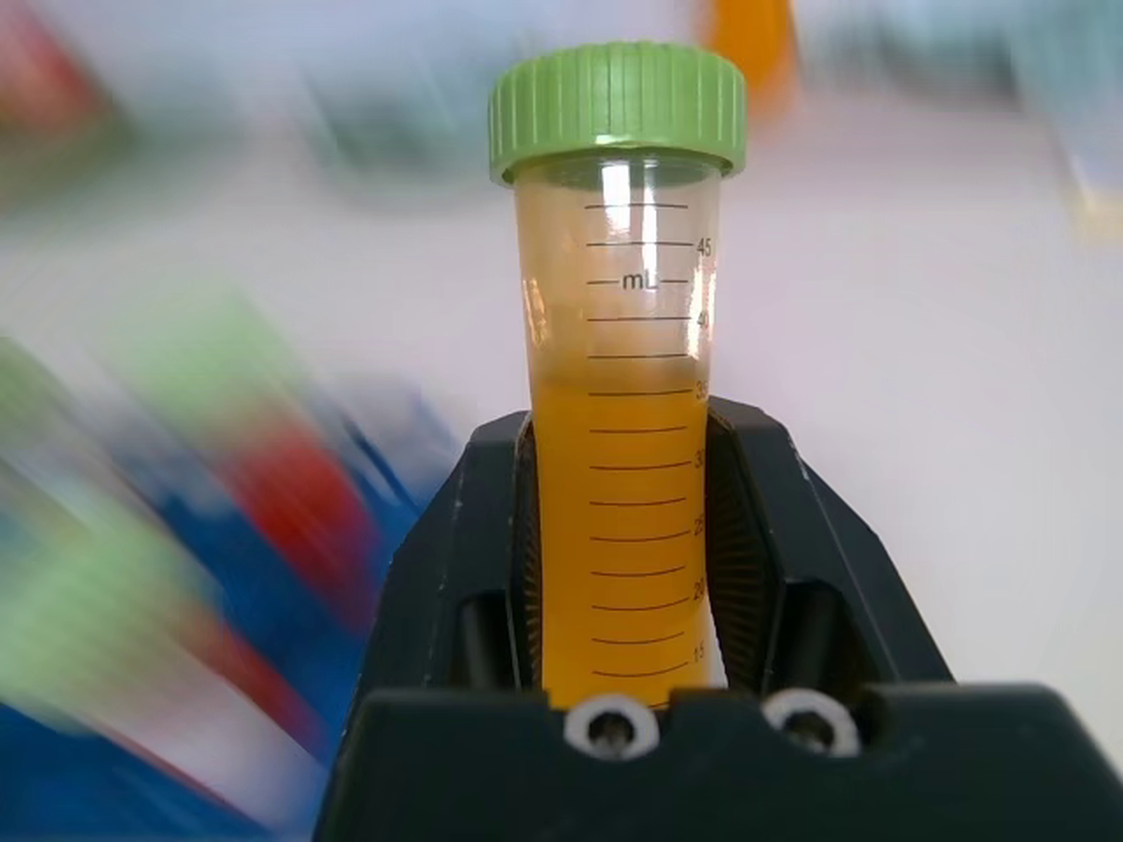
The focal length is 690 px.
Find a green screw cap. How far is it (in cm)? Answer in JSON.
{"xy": [641, 95], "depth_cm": 7.5}
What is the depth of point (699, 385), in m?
0.089
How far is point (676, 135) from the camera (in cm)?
7.7
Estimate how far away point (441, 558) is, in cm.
6.8
